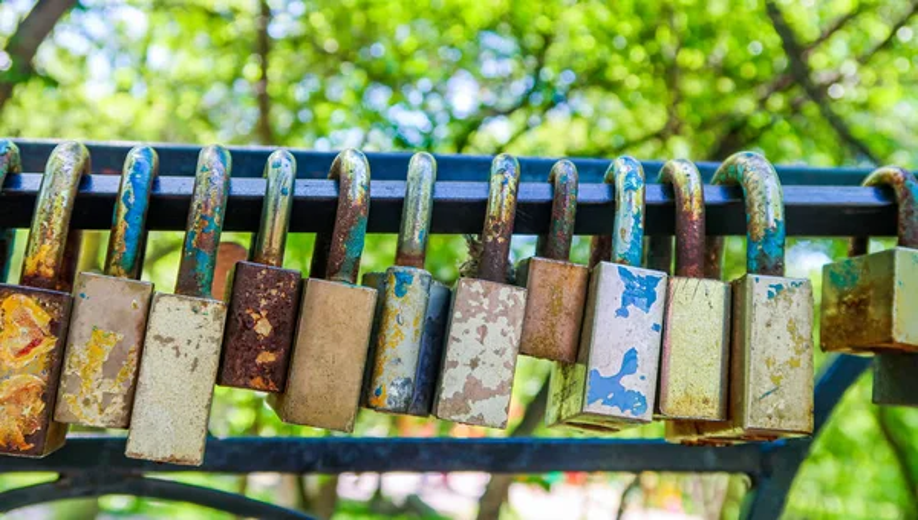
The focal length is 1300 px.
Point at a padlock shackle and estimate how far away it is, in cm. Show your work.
Position in the image: (204, 222)
Edges: (192, 295), (218, 146)
Size in pixels = sqrt((218 - 192)**2 + (295 - 146)**2) = 151 px
Physical size ~ 4.6 cm
Depth = focal length * physical size / size in pixels = 1300 * 4.6 / 151 = 39.6 cm
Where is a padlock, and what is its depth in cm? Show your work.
Position in the image: (184, 335)
Edges: (162, 461), (218, 146)
Size in pixels = sqrt((218 - 162)**2 + (461 - 146)**2) = 320 px
Physical size ~ 9.2 cm
Depth = focal length * physical size / size in pixels = 1300 * 9.2 / 320 = 37.4 cm
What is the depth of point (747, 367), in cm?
39.0
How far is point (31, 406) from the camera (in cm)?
36.7
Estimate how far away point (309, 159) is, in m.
0.466
